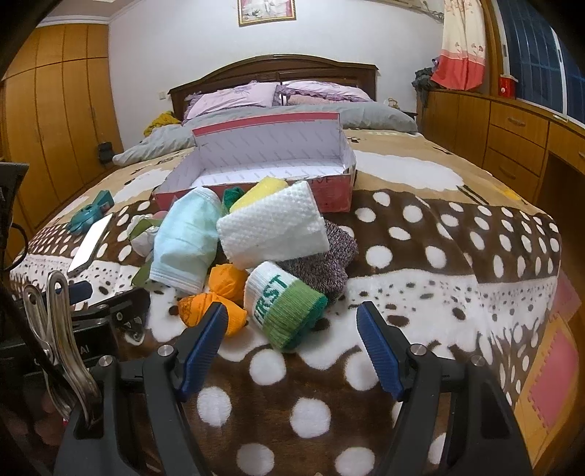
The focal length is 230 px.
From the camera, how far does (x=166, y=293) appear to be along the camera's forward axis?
0.679ft

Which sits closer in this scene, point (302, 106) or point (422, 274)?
point (422, 274)

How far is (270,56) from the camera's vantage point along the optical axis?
1590 mm

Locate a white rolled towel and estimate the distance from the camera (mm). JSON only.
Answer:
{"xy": [274, 228], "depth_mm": 156}

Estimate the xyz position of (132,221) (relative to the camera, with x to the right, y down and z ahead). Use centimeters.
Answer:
(-17.7, -2.7, 20.3)

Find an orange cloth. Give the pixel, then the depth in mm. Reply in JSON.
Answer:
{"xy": [216, 293], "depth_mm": 171}

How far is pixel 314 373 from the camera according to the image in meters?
0.135

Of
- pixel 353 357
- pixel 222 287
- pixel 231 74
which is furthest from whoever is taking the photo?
pixel 231 74

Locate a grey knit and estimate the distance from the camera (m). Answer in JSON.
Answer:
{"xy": [322, 259], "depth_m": 0.182}

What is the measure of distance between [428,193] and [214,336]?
1.198 feet

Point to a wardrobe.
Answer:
(51,120)

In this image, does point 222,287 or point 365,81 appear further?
point 365,81

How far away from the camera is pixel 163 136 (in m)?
1.107

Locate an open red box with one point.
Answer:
(253, 179)

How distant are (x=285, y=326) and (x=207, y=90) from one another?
247.7 cm

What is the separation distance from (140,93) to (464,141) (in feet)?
10.707

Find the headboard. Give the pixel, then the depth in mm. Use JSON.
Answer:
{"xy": [278, 69], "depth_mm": 1676}

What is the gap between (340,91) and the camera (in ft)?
4.454

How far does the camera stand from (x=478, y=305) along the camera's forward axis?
162 mm

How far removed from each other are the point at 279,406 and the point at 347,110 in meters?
1.117

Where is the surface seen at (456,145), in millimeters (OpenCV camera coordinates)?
(1294, -796, 1305)

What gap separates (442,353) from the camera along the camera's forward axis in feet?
0.426

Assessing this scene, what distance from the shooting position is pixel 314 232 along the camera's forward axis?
0.149 meters
